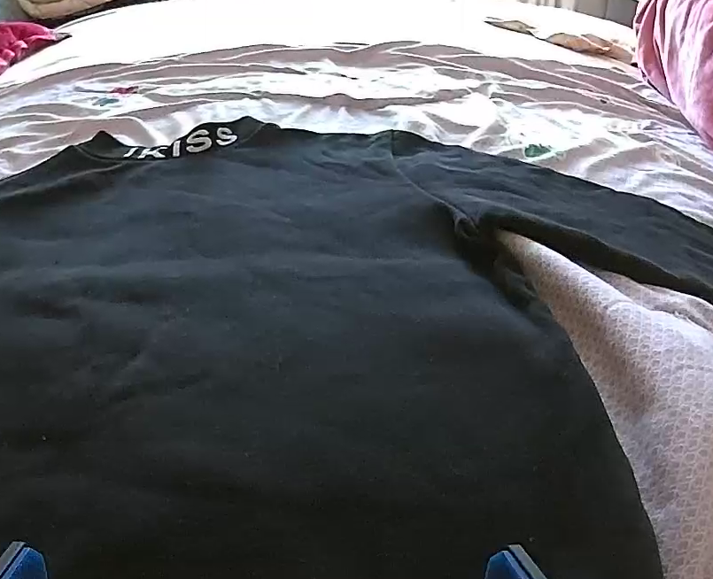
Q: At what distance from the camera does the spot at pixel (99, 288) appear?
[A] 6.7 inches
[B] 14.7 inches
[C] 10.0 inches
A: C
Q: The spot at pixel (607, 389) is how far from the camera?
[A] 13.1 inches
[B] 21.6 inches
[C] 7.9 inches
A: C
Q: i need the depth for the spot at pixel (388, 564)
[A] 3.4 inches
[B] 5.7 inches
[C] 2.0 inches
[D] 1.2 inches
A: B
Q: Is the spot at pixel (594, 499) set back farther from the camera than the spot at pixel (347, 16)?
[A] No
[B] Yes
A: A
Q: Along the viewing direction, how far away is the spot at pixel (674, 312)?
[A] 9.4 inches
[B] 3.8 inches
[C] 6.0 inches
A: A
Q: What's the range from the camera to the spot at pixel (580, 222)?
[A] 25.0 inches
[B] 12.6 inches
[C] 49.4 inches
[D] 6.4 inches
A: B
Q: Report the point-to-point distance between the spot at pixel (594, 499) and the spot at pixel (607, 389).
[A] 2.2 inches
[B] 4.1 inches
[C] 7.8 inches
A: A
